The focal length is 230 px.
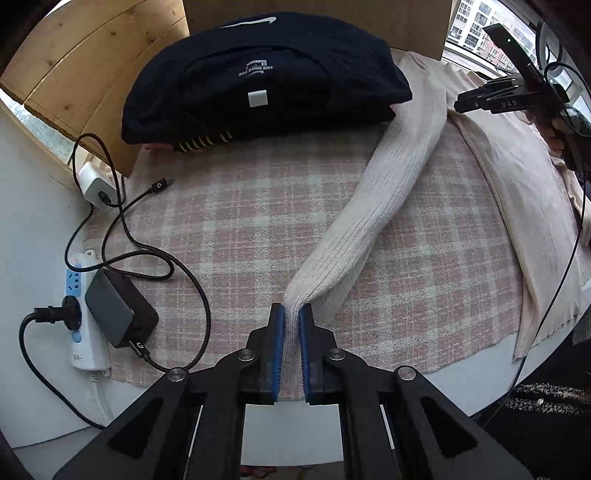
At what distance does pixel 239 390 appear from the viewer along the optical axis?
0.204ft

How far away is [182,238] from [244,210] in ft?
0.206

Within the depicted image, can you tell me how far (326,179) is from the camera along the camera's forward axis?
0.196 metres

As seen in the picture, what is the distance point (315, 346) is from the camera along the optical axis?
0.086 metres

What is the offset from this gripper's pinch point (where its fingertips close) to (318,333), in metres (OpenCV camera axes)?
(0.012, 0.004, -0.035)

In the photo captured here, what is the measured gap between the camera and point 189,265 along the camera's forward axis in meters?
0.180

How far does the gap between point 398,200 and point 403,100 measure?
0.109 m

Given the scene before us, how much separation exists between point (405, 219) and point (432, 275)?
5.6 centimetres

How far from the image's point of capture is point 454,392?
0.139 metres

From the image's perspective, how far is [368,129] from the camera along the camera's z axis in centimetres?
21.3

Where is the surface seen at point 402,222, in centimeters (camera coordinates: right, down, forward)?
(9.9, -2.3, 18.4)

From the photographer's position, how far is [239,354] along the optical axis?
0.256 feet

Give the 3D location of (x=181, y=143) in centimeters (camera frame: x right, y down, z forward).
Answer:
(-10.9, -10.3, 18.6)

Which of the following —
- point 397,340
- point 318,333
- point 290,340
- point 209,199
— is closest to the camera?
point 318,333

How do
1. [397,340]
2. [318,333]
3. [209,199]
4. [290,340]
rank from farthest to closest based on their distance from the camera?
[209,199], [397,340], [290,340], [318,333]

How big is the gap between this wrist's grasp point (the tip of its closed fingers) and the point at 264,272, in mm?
53

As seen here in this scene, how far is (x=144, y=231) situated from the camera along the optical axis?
0.189 metres

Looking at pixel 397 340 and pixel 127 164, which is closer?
pixel 397 340

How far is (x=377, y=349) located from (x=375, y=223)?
9.8cm

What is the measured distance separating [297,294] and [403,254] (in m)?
0.105

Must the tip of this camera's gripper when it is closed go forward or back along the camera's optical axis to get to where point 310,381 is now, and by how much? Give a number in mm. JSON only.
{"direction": "back", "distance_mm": 62}

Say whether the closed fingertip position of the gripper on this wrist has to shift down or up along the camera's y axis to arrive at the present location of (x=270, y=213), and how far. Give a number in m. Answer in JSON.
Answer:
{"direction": "up", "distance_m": 0.064}

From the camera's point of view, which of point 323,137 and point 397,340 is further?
point 323,137

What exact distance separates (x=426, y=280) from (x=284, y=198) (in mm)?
143

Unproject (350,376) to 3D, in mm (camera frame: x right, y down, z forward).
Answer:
(20, 43, 66)

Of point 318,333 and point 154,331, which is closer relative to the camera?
point 318,333

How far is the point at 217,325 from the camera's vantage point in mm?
166
